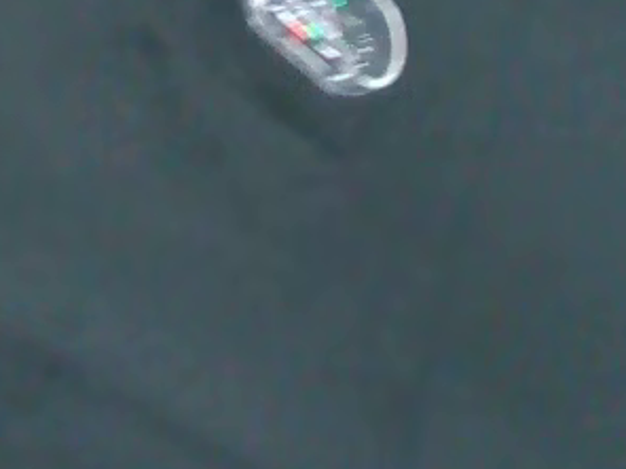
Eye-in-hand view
Question: What's the distance to the surface at (x=280, y=22) from the camera position? No need to be exact.
Answer: 416 mm

Question: Camera-to-surface at (x=489, y=119) range? No need to be exact.
Answer: 470 mm

Question: Depth to the surface at (x=360, y=26), please. No need to be exact.
Answer: 428 mm

Question: How far back from the lens is the surface at (x=508, y=459)? No need to be exact.
Answer: 433 mm

Question: depth from camera for the surface at (x=377, y=457)
No need to be exact.
Answer: 402 mm

Question: which is deeper the surface at (x=153, y=360) or the surface at (x=493, y=286)
Answer: the surface at (x=493, y=286)

Question: Between the surface at (x=360, y=26) and the surface at (x=508, y=459), what's the distance? No need to be exact.
Answer: 150 mm

